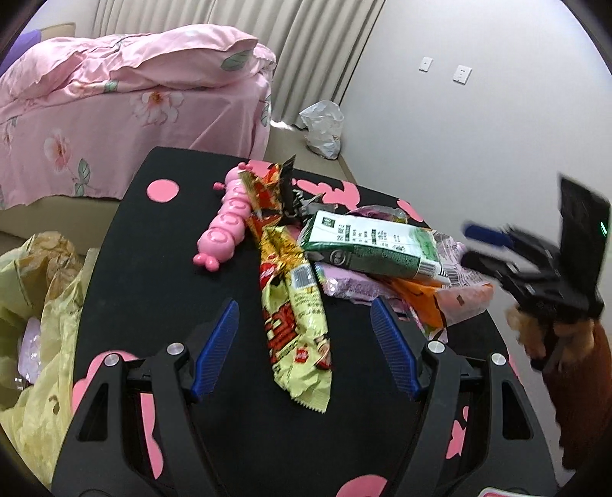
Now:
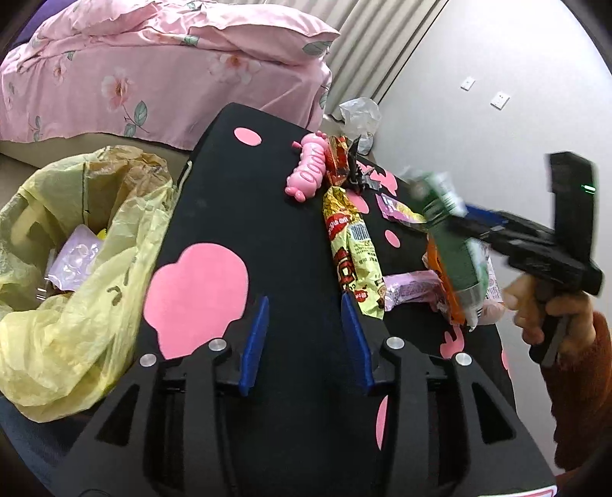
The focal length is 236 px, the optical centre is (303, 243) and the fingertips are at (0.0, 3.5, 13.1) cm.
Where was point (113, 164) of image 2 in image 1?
[37, 258]
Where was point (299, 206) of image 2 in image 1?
[214, 275]
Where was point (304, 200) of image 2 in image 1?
[218, 267]
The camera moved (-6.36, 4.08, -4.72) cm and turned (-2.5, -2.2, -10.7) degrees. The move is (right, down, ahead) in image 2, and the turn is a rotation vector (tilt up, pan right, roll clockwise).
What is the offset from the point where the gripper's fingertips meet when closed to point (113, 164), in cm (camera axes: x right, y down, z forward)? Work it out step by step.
Same point in image 1: (37, 258)
Lens distortion: too large to triangulate
Depth by eye ≈ 17.0 cm
Right of the camera ≈ -19.3 cm
Down from the camera ≈ -8.0 cm
From the fingertips = (right, down, depth) − fingertips = (-19.3, -8.0, 17.0) − (0.0, 3.5, 13.1) = (-19.3, -11.5, 3.9) cm
Is that point where the fingertips would close? no
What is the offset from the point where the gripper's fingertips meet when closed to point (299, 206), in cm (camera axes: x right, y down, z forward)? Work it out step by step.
Same point in image 1: (214, 275)
Lens distortion: small
Corrected for the turn = (214, 275) rotated by (2.5, 2.2, 10.7) degrees = (221, 248)
Parallax in x = 221 − 299 = -78 px
Pixels from centre = 221 − 303 = -82 px
Depth = (focal length × move right − pixels from centre × move ahead) ÷ parallax = (236 × (-6.36) − (-82) × (-4.72)) ÷ (-78) = (-1500.96 − 387.04) ÷ (-78) = -1888 ÷ (-78) = 24.2 cm
Right of the camera = (x − centre x) × depth ÷ focal length = (299 − 303) × 24.2 ÷ 236 = -0.4 cm
Down from the camera = (y − centre y) × depth ÷ focal length = (206 − 243) × 24.2 ÷ 236 = -3.8 cm
From the fingertips = (right, down, depth) − fingertips = (-0.4, -3.8, 24.2) − (0.0, 3.5, 13.1) = (-0.4, -7.3, 11.1) cm
Is that point where the fingertips would close? no
